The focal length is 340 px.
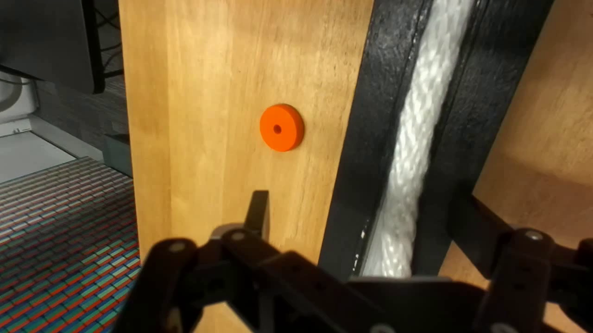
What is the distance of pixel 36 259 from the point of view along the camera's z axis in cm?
111.6

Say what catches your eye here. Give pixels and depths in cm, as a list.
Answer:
- bar (366, 138): 18.1 cm

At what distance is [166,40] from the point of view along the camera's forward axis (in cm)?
31.6

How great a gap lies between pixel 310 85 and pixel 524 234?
173 millimetres

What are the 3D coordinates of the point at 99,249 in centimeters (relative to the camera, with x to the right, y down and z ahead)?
(-67.0, 27.6, 115.2)

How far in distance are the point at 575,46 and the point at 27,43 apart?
59.9cm

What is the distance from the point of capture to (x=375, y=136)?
178 millimetres

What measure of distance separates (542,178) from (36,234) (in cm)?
153.0

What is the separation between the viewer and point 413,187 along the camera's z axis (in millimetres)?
168

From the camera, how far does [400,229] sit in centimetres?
17.5

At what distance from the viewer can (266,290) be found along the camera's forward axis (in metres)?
0.093

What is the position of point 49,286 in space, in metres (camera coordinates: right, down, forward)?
(-0.730, 0.349, 1.001)

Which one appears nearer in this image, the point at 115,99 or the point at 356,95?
the point at 356,95

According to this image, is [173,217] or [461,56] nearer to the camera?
[461,56]

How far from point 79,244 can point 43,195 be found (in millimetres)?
535

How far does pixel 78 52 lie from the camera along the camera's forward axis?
1.371 ft

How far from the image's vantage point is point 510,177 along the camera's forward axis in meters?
0.205
